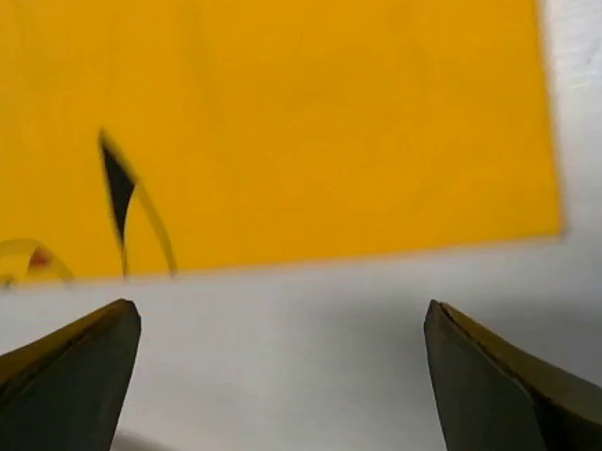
Of the spot at (465, 88) and the spot at (345, 311), the one sitting further away is the spot at (345, 311).
Depth-wise, of the spot at (318, 86) and the spot at (240, 435), the nearer is the spot at (318, 86).
The camera sees the spot at (265, 11) at a depth of 240 millimetres.
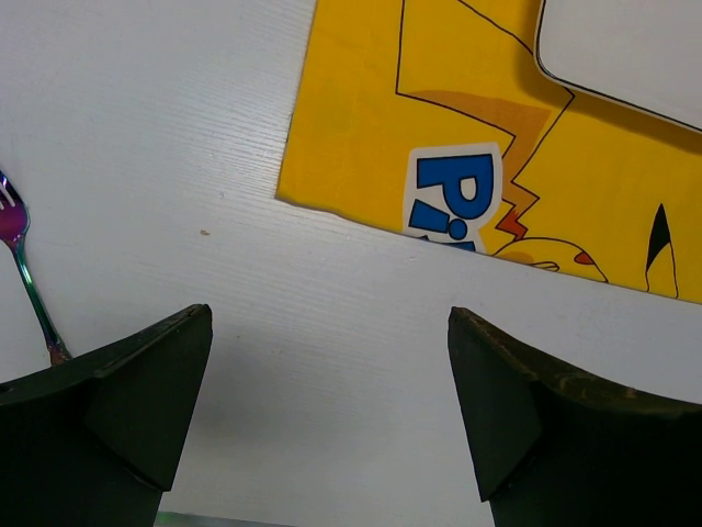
Depth-wise, of the spot at (259, 418) and the spot at (660, 374), the nearer is the spot at (259, 418).
The camera sees the spot at (247, 312) at a depth of 319 millimetres.
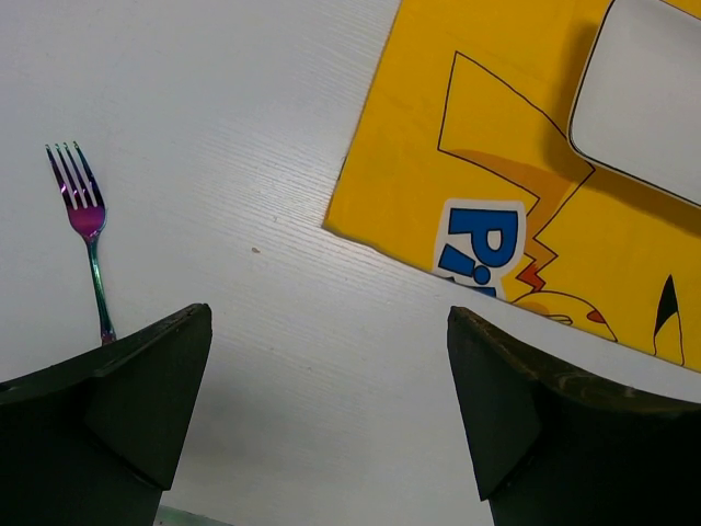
Depth-wise, of the spot at (194, 311) and the spot at (296, 179), the nearer is the spot at (194, 311).
The camera sees the spot at (409, 148) at a depth of 368 millimetres.
